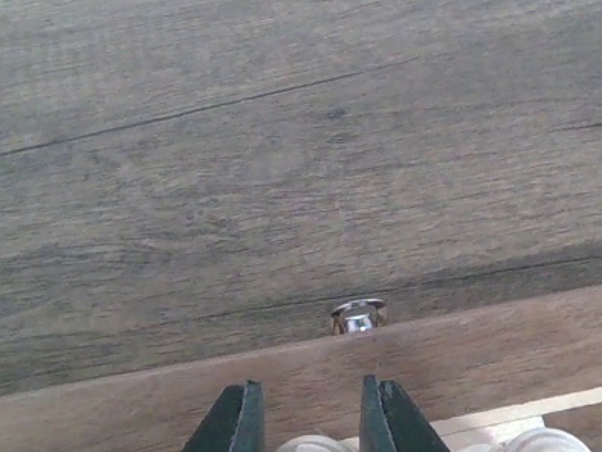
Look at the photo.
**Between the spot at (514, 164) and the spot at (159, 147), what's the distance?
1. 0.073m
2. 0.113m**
2

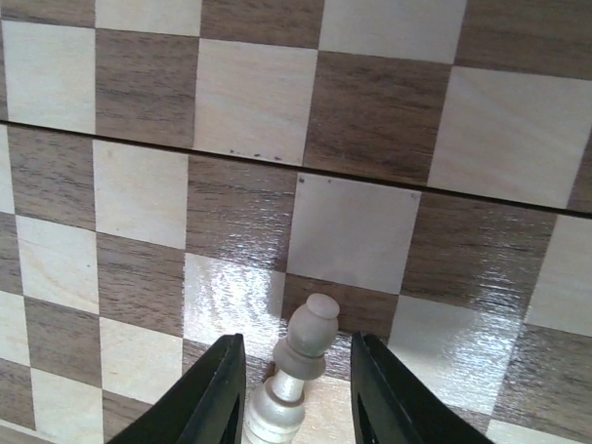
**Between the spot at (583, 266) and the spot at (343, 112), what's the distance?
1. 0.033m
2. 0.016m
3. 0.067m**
3

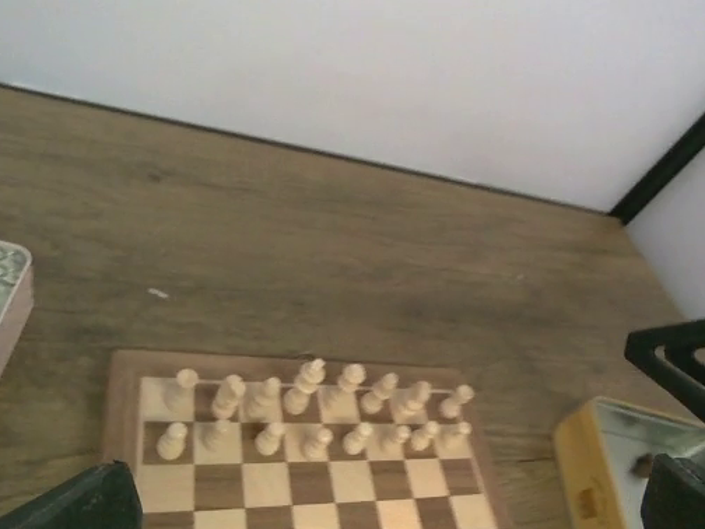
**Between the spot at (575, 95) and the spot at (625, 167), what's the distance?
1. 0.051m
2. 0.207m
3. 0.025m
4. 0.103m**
2

